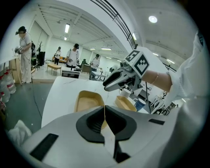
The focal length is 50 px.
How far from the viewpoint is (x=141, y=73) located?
0.139 metres

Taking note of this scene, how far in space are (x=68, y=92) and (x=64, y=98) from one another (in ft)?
0.177

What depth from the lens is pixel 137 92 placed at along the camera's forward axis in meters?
2.916

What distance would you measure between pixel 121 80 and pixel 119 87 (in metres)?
0.032

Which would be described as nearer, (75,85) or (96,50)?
(75,85)

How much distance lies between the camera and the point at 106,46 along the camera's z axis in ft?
11.830

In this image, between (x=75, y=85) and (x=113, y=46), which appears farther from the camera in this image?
(x=113, y=46)

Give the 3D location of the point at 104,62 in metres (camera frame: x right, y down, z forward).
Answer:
(0.051, -2.223, 5.420)

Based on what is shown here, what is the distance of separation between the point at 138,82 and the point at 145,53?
4.573 m

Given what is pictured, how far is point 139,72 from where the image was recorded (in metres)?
0.137

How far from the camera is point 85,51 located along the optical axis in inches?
190.25

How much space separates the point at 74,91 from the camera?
0.300 m

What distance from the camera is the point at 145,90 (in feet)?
8.829

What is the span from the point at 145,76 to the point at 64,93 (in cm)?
42.8

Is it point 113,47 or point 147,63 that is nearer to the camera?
point 147,63

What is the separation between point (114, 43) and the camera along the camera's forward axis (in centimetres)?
272.7

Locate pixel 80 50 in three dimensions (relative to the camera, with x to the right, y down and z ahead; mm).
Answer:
(-2637, -3518, 4710)

